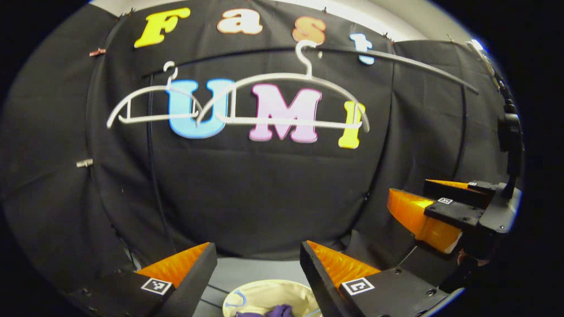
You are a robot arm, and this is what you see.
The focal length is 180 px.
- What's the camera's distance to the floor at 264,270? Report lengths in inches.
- It's 39.4 inches away.
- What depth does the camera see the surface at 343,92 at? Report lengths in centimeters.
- Roughly 81.3 centimeters from the viewpoint.
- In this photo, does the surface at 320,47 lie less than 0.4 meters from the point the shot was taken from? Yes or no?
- yes
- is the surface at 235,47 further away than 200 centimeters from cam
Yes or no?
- no
